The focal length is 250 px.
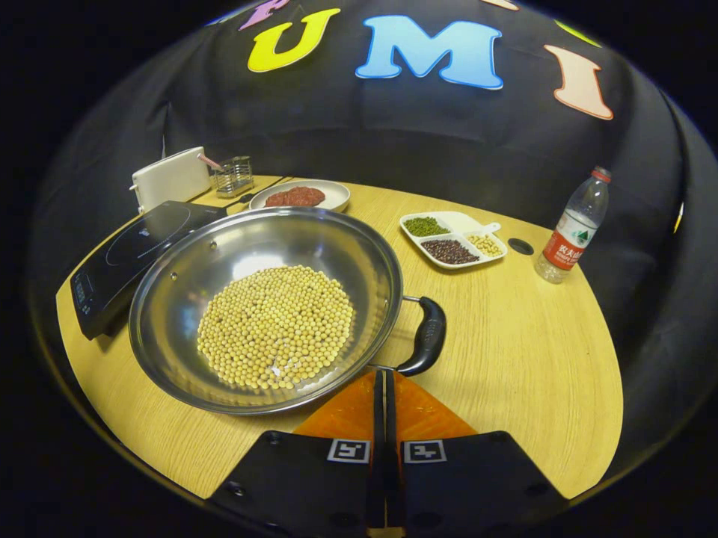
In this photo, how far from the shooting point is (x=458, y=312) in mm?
261

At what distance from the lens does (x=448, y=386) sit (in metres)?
0.19

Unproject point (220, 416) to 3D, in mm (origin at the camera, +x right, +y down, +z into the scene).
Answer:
(-133, 150, 153)

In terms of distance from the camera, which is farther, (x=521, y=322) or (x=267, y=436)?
(x=521, y=322)

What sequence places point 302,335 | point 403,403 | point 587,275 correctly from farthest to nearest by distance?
point 587,275 → point 302,335 → point 403,403

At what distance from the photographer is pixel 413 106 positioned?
0.42 m

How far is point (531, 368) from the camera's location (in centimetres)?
18.7

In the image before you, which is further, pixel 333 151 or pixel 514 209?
pixel 333 151

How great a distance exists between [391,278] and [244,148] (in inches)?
30.36

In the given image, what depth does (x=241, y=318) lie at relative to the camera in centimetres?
23.2

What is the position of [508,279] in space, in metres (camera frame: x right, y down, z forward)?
(0.219, 0.016, 0.306)

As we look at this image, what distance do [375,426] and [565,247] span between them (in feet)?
1.18

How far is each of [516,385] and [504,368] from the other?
0.03m

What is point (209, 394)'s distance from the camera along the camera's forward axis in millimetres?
139

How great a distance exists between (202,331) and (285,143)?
62.4 centimetres

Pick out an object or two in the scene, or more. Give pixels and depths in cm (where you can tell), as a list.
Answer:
- bench [518,359]: 19.9 cm
- water bottle [574,224]
- white toaster [170,179]

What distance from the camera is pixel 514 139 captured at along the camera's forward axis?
38.1 centimetres

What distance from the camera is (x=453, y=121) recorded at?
0.42 metres
